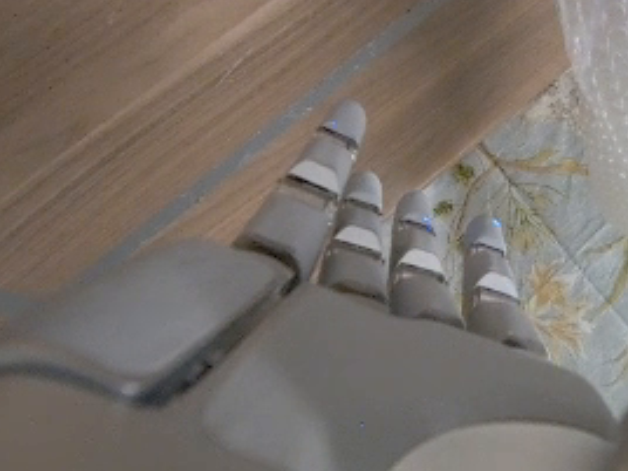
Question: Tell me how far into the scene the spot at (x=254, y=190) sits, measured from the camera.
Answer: 0.443 m

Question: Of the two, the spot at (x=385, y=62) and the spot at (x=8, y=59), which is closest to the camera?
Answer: The spot at (x=8, y=59)

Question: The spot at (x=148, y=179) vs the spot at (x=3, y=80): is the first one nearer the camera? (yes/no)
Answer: No

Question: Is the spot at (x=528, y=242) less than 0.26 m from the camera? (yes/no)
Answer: No

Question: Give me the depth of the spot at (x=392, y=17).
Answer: 0.366 m

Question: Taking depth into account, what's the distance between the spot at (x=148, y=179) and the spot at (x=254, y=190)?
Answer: 0.085 m

